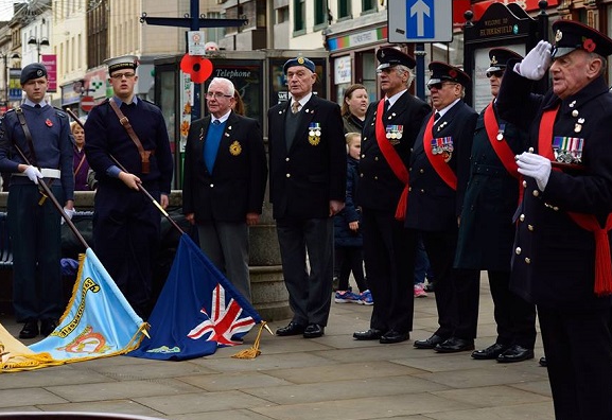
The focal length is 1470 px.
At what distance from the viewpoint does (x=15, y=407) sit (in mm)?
7969

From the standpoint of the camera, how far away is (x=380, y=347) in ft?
34.2

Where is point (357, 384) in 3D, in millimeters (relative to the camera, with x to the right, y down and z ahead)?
(310, 1040, 8763)

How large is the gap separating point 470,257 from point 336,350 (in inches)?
51.8

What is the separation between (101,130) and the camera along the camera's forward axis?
35.8 ft

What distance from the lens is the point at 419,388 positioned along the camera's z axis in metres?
8.58

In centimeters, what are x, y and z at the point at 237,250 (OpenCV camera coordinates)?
(-52, 31, 1107)

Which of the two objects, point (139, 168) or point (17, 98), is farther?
point (17, 98)

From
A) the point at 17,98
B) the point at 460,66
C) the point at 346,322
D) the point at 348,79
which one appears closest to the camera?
the point at 346,322

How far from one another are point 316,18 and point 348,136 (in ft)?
92.9

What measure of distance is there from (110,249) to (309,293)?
1.51 metres

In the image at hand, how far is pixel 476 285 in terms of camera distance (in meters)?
10.0

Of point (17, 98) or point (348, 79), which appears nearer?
point (348, 79)

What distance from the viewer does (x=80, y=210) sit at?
1240cm

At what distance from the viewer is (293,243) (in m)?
11.0

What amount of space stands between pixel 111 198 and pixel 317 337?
6.04 ft

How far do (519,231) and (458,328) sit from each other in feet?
13.0

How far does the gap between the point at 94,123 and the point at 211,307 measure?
1685mm

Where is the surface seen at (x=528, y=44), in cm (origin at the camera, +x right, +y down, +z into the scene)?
(224, -167, 1475)

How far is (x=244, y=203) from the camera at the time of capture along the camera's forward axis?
11.0 meters

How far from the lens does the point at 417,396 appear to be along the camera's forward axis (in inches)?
328

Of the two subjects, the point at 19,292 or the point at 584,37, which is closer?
the point at 584,37

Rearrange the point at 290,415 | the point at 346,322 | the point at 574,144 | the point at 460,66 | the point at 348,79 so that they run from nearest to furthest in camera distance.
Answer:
the point at 574,144, the point at 290,415, the point at 346,322, the point at 460,66, the point at 348,79
